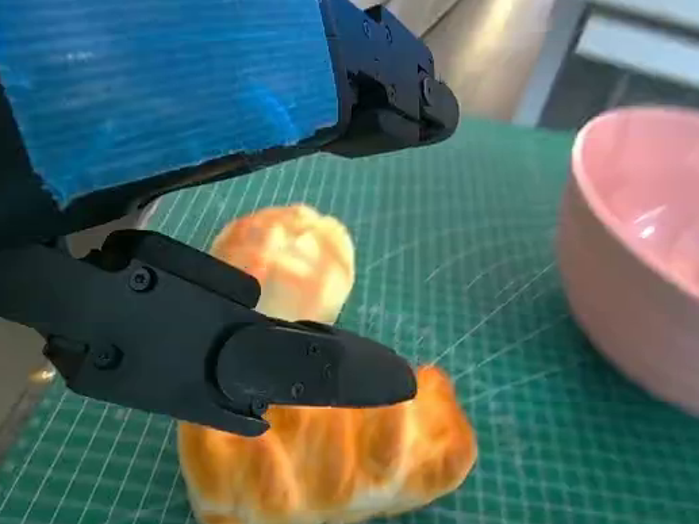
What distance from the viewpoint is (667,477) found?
0.767 ft

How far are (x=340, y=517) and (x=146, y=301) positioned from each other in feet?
0.433

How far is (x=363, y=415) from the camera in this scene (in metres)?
0.185

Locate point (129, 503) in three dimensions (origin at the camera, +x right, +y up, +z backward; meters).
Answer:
(-0.083, -0.091, -0.196)

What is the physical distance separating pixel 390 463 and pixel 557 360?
0.138 m

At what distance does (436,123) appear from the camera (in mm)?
124

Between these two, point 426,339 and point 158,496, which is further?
point 426,339

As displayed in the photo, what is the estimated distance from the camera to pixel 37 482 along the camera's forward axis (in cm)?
19.6

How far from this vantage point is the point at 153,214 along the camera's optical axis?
1.046ft

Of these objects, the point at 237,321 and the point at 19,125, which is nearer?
the point at 19,125

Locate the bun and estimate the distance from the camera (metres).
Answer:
(288, 260), 0.241 metres

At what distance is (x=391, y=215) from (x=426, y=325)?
94 mm

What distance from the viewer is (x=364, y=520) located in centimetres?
20.2

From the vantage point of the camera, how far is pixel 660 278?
19.4 centimetres

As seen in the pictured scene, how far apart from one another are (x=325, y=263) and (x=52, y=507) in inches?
5.69

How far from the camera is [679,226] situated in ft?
1.046

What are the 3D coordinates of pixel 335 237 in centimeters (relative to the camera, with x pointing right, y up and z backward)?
(-0.7, 1.2, -26.0)

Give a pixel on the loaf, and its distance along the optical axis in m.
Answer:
[327, 462], 0.177 m

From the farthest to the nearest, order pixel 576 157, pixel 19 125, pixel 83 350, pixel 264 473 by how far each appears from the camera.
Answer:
pixel 576 157, pixel 264 473, pixel 83 350, pixel 19 125
